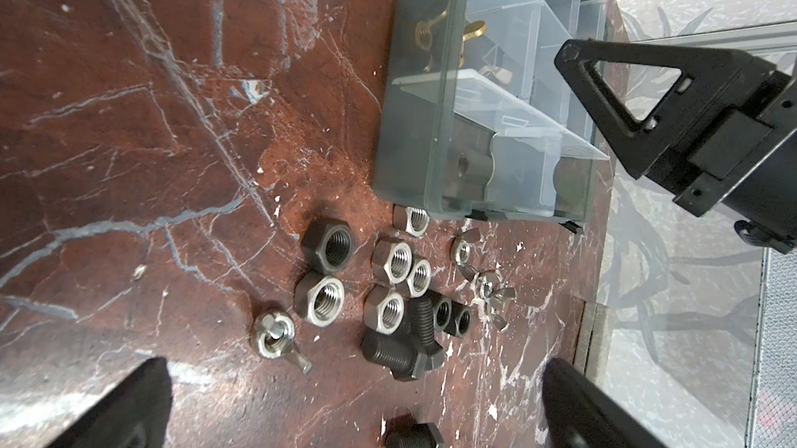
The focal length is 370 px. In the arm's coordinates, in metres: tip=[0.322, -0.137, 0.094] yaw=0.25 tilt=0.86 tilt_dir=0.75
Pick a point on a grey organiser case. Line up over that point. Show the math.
Grey organiser case: pixel (439, 72)
Going straight down, the gripper lands at: (209, 289)
Offset right in the image: about 0.099 m
Offset up in the image: about 0.088 m
Image right, in the arm's axes = (cos(yaw), sin(yaw)) = (cos(0.25), sin(0.25)) = (0.969, 0.247)
Image up, in the arm's axes = (-sin(yaw), cos(yaw)) = (-0.247, 0.969)
Move = offset right * image right + offset up * image up = 0.099 * (0.969, 0.247) + 0.088 * (-0.247, 0.969) = (0.074, 0.110) m
Goal = tip + move = (0.322, -0.137) + (0.074, 0.110) = (0.396, -0.027) m
Distance to move = sqrt(0.074^2 + 0.110^2) = 0.133 m
Lined up to begin with (within 0.02 m)? 0.133 >= 0.02, so no
